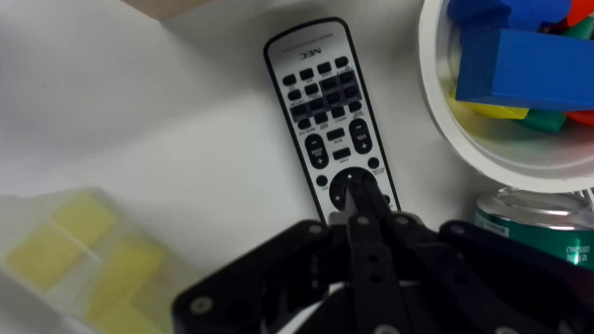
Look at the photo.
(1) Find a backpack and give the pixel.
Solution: There isn't a backpack in this view.
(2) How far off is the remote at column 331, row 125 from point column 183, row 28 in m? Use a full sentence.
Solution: The direct distance between point column 183, row 28 and the remote at column 331, row 125 works out to 0.102 m.
